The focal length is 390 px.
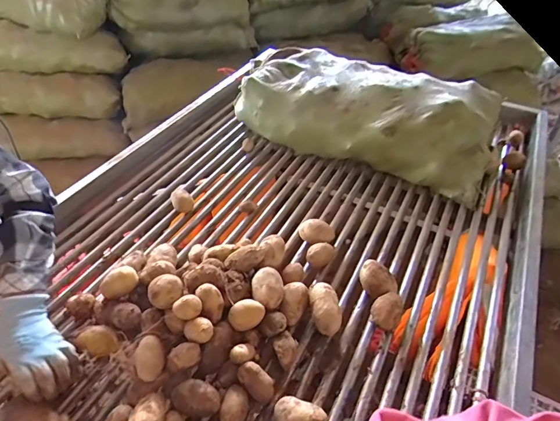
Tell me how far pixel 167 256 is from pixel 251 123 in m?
0.564

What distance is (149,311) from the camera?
68.0cm

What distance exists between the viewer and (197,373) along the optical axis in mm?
661

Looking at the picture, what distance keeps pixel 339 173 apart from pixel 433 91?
1.131ft

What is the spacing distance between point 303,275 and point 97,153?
163.1 centimetres

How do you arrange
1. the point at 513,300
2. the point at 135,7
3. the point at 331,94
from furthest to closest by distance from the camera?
the point at 135,7 → the point at 331,94 → the point at 513,300

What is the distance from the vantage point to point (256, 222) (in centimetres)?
97.5

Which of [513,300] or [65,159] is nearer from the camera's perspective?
[513,300]

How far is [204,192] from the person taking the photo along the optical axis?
1.121 meters

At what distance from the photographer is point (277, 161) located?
3.870ft

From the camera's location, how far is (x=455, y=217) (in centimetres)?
103.9

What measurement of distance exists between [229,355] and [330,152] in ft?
2.198

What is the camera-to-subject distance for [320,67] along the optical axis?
1213 millimetres

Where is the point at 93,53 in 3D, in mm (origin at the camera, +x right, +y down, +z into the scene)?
(-915, -770, 1896)

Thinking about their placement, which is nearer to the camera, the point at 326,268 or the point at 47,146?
the point at 326,268

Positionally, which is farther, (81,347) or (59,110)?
(59,110)

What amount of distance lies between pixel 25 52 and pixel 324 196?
70.18 inches

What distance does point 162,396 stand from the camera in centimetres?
60.7

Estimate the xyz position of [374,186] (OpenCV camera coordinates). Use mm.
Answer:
(263, -67, 1079)

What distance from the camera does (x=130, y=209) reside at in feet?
3.364

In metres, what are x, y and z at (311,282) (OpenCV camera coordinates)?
(0.066, 0.151, 0.810)

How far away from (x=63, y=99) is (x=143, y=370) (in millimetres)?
1886

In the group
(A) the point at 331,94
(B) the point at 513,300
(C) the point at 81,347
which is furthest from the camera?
(A) the point at 331,94
